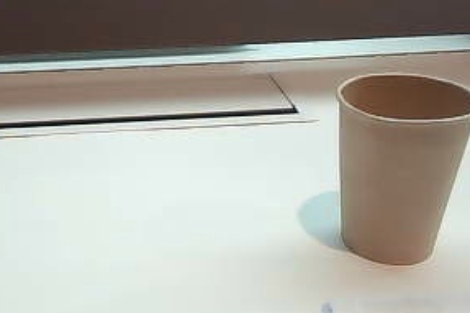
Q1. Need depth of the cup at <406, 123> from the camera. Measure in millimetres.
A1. About 376 millimetres.

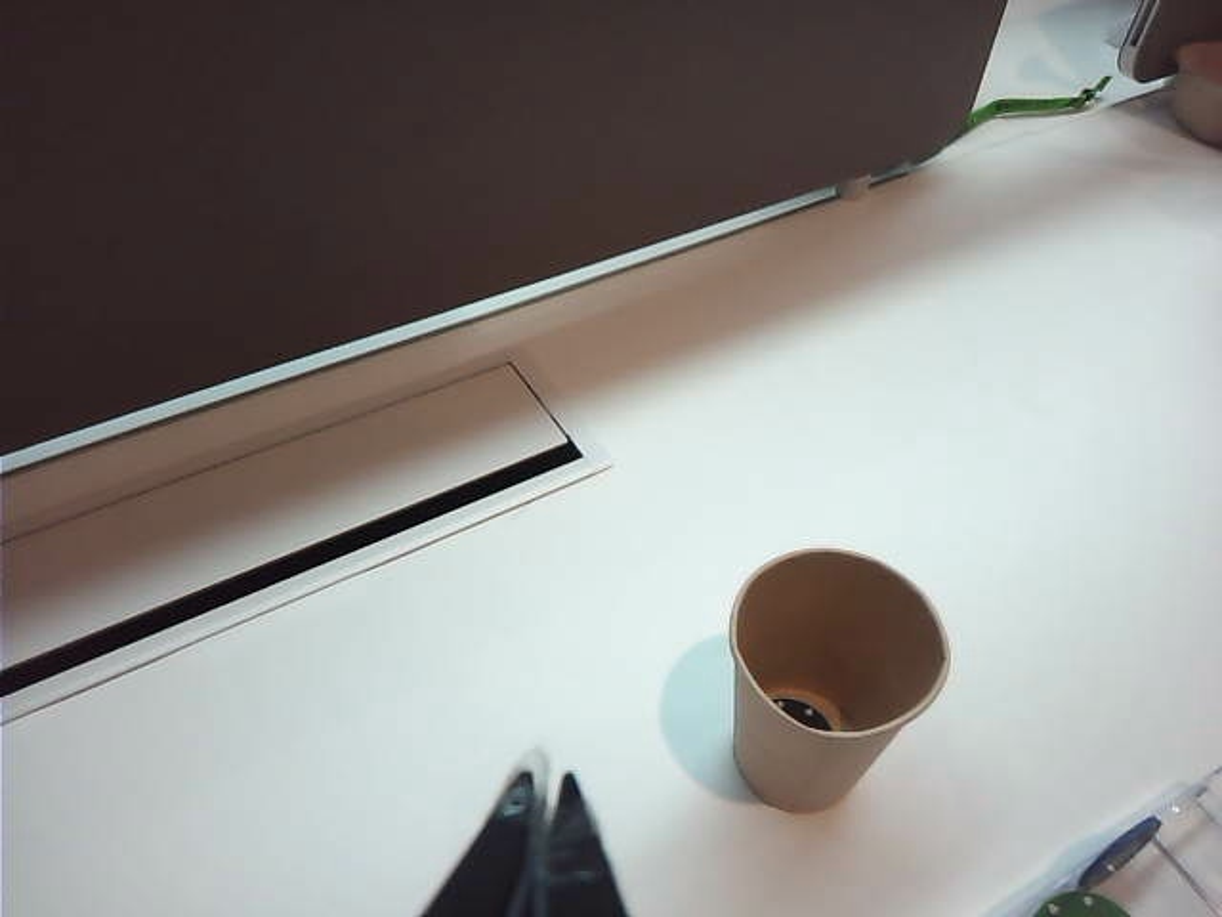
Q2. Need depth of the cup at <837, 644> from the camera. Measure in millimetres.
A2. About 350 millimetres.

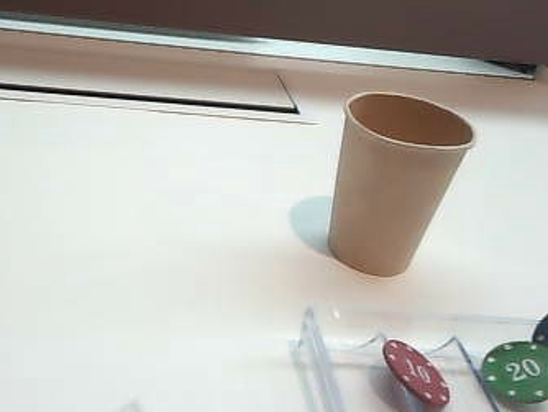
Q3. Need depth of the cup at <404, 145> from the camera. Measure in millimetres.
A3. About 395 millimetres.

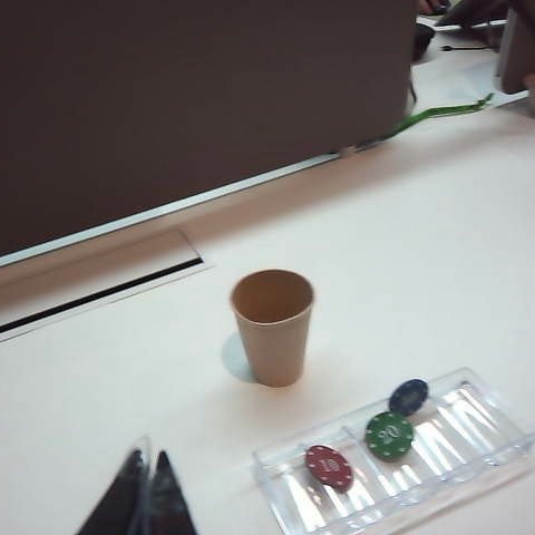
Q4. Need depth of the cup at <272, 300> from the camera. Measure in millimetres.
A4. About 482 millimetres.

